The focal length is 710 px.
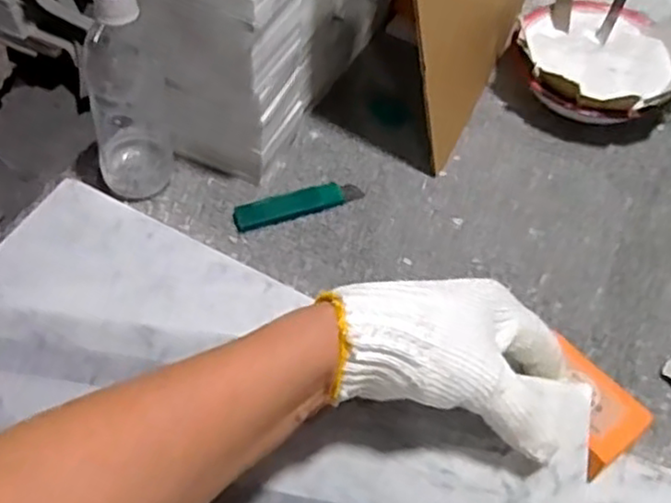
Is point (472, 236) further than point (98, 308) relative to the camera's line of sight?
Yes

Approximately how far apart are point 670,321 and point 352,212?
283 mm

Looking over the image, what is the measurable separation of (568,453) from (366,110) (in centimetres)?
45.1

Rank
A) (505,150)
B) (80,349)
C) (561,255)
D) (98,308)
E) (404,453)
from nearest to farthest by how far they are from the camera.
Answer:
(404,453)
(80,349)
(98,308)
(561,255)
(505,150)

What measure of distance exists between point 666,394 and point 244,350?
1.329 ft

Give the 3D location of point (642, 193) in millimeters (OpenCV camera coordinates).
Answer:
(291, -56, 691)

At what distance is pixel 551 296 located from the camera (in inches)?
24.38

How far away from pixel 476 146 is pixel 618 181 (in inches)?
5.37

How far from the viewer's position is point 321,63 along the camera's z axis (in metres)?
0.703

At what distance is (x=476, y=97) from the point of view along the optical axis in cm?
74.4

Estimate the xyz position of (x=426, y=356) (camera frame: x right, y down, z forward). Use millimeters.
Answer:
(41, 47, 333)

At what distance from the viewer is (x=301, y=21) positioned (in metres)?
0.591

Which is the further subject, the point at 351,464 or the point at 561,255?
the point at 561,255

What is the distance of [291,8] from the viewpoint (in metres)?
0.558

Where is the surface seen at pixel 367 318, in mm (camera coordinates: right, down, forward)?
(14, 30, 326)

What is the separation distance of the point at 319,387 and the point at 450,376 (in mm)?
61

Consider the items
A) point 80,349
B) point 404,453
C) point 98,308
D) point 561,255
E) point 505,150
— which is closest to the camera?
point 404,453

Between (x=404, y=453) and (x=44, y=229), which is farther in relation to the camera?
(x=44, y=229)

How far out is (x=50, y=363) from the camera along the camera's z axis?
1.464 feet

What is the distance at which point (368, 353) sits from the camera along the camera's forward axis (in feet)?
1.072

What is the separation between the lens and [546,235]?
25.89 inches

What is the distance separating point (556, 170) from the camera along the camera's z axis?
70.3 centimetres

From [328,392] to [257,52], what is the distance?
0.302 m
